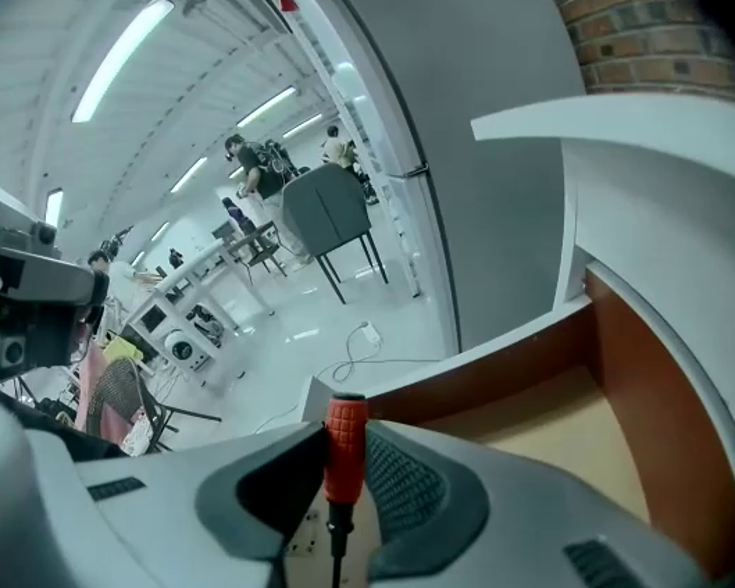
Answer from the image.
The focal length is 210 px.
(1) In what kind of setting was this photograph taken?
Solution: An indoor workshop or laboratory
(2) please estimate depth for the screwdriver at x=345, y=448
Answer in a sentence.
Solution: Its depth is about 3.5 in.
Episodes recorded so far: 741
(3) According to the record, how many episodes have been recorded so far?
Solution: A total of 741 episodes have been recorded so far.
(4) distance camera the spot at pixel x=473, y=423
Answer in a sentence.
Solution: I'd say 8.3 in.
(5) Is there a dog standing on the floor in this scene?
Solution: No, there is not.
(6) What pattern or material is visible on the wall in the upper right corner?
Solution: Brickwork
